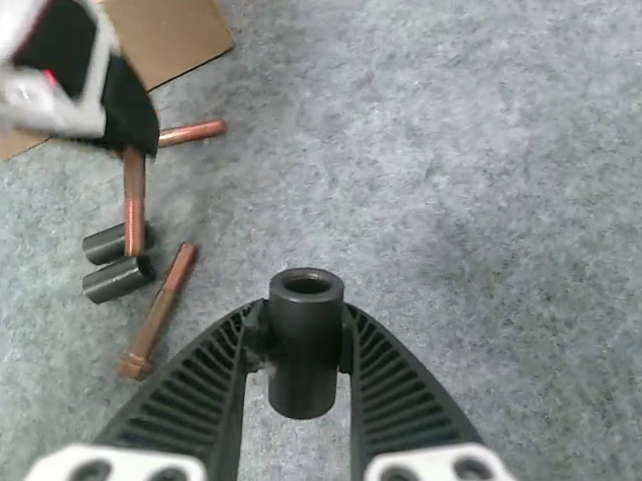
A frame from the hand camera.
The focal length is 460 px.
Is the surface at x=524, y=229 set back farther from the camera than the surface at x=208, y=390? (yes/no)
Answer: yes
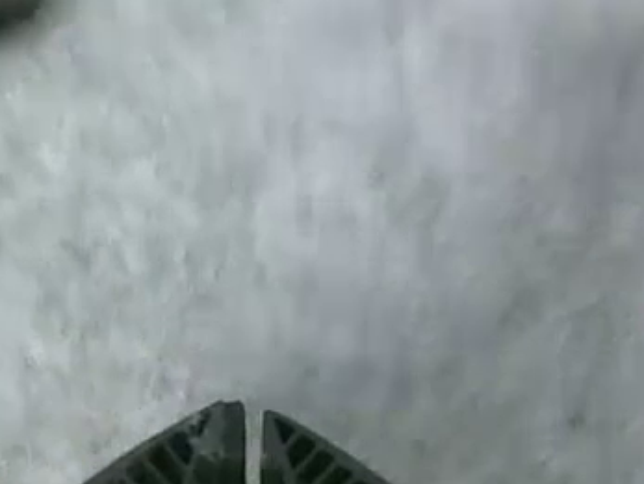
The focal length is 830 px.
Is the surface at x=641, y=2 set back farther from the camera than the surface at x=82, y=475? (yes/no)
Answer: yes
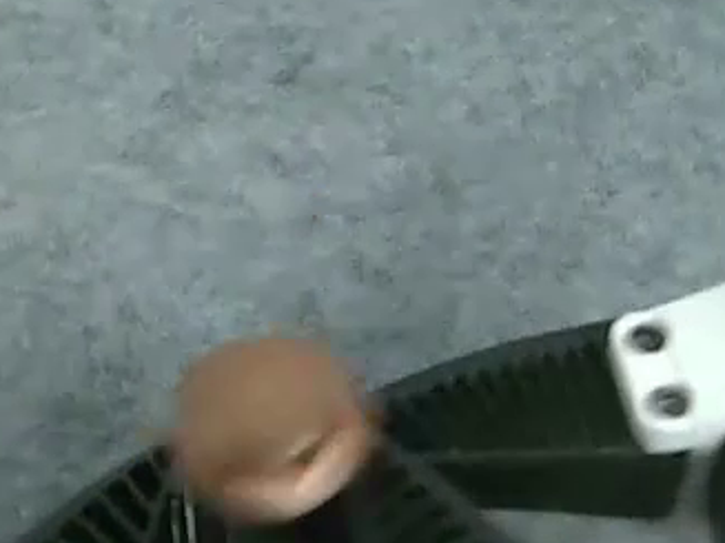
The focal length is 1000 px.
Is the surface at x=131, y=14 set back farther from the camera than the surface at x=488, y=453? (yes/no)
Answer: yes
